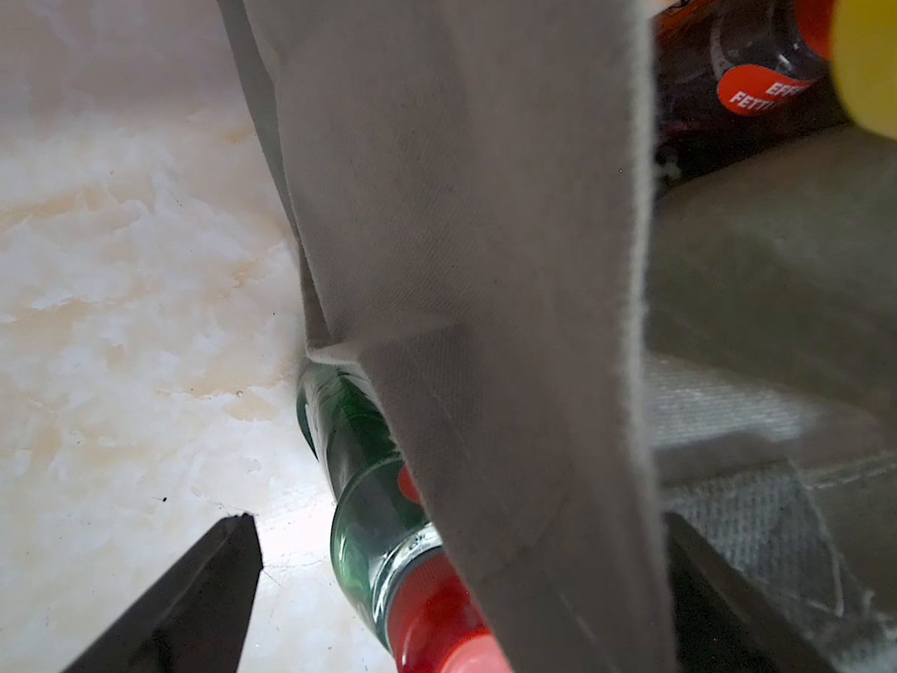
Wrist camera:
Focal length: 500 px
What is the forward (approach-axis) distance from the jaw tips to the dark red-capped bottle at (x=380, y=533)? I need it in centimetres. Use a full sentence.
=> The forward distance from the fingertips along the gripper's pointing direction to the dark red-capped bottle at (x=380, y=533) is 3.4 cm.
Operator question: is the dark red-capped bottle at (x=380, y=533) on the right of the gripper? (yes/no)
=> No
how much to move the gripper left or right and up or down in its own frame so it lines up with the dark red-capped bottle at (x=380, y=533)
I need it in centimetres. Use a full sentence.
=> It's 1.8 cm to the left and 4.2 cm down in the gripper's frame.
